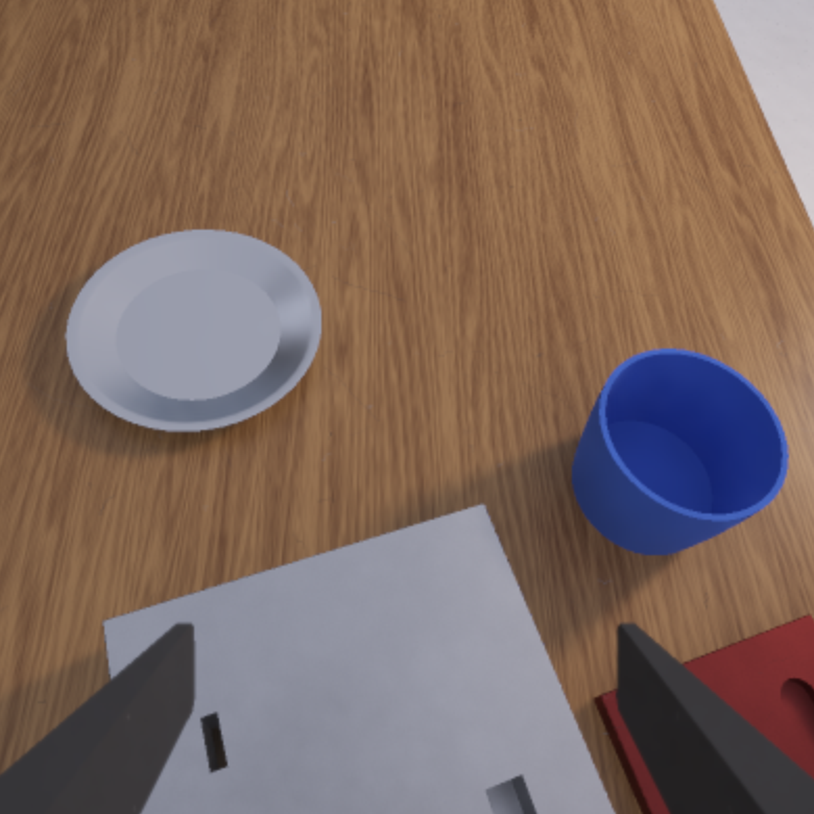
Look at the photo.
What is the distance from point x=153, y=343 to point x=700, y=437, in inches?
~11.5in
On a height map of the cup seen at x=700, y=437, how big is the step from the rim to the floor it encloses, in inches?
~2.3in
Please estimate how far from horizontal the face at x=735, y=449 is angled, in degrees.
~84°
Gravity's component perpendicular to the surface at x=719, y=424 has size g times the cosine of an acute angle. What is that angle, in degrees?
~84°
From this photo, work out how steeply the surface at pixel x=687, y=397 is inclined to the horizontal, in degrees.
~85°
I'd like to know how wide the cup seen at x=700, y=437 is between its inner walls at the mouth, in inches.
~3.2in
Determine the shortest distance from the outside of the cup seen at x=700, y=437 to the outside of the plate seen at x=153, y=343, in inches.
~5.7in
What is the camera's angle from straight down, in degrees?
~30°
